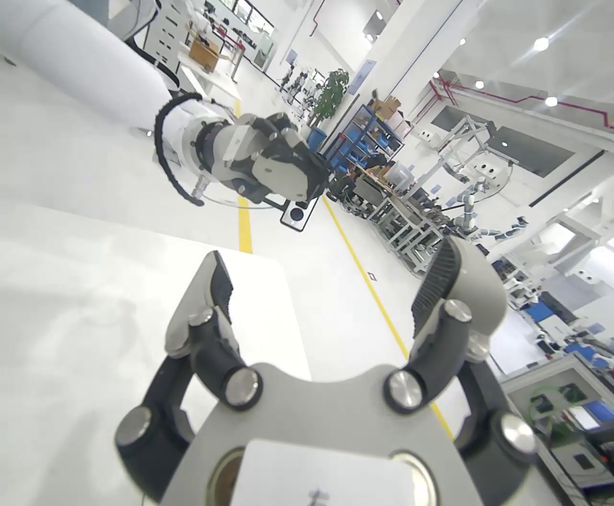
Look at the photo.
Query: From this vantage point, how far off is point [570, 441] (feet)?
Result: 6.0
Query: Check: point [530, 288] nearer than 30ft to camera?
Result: Yep
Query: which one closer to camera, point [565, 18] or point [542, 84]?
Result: point [565, 18]
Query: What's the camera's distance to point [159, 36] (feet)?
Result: 7.5
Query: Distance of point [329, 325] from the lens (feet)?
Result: 5.3
